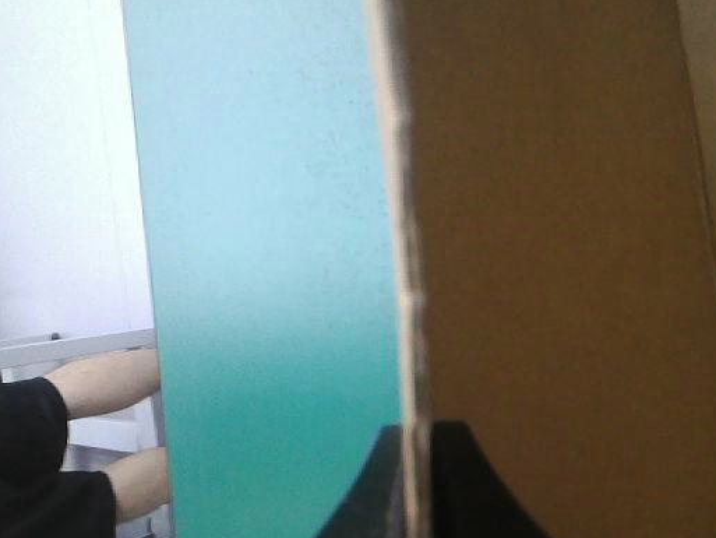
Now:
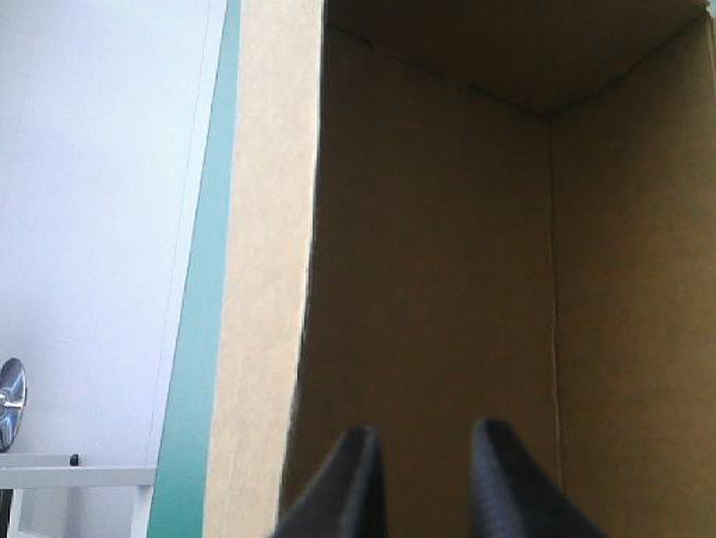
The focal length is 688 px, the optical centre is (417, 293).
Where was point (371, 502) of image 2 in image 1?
on the gripper
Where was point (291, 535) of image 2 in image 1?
on the gripper
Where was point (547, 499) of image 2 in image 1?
on the gripper
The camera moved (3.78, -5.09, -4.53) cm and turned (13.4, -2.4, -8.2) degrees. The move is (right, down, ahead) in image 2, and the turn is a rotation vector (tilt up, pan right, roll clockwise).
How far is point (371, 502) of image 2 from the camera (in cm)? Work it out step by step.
Same point in image 1: it moves with the camera, so can't triangulate
Estimated depth ≈ 9.6 cm
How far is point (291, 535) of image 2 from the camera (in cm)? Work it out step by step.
Same point in image 1: it moves with the camera, so can't triangulate
Estimated depth ≈ 8.2 cm
